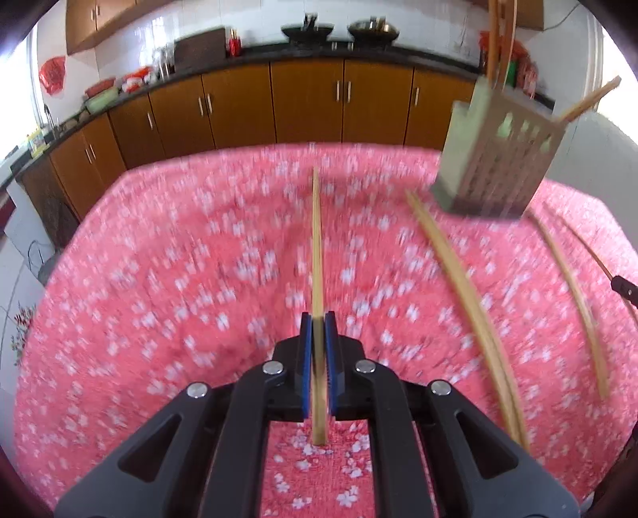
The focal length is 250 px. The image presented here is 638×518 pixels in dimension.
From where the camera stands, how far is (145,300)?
0.158m

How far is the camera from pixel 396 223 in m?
0.213

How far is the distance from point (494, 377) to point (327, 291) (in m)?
0.133

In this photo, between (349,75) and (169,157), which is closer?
(349,75)

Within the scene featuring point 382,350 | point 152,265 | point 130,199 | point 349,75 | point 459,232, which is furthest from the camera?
point 349,75

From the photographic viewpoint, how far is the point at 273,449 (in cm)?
9.9

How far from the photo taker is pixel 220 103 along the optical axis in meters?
1.071

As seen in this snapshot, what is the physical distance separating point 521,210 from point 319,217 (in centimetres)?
25.2

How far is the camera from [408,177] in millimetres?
268

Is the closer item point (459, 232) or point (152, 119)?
point (459, 232)

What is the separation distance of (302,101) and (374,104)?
1.280ft

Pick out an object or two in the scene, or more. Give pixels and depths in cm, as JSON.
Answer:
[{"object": "bamboo chopstick", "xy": [317, 247], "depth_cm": 16.4}, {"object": "pink flowered tablecloth", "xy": [160, 279], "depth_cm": 17.2}, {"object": "grey slotted utensil holder", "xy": [495, 159], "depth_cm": 17.2}]

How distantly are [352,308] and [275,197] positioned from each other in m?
0.141

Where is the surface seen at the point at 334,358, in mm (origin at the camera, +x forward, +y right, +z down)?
(81, 6, 34)

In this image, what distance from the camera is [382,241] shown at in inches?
7.80

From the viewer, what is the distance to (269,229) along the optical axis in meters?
0.207

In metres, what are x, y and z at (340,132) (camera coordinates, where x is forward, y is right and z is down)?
(1.256, 0.130, -0.729)

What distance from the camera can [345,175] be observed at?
0.266 metres
